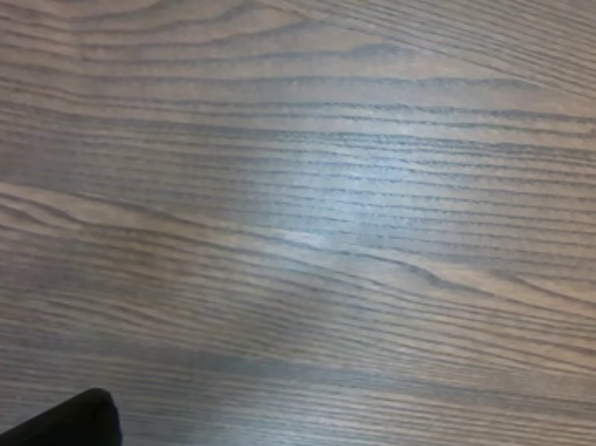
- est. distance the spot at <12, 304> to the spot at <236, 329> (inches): 4.3
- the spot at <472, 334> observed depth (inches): 12.4
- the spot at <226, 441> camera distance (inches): 12.0
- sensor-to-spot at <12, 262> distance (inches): 11.7
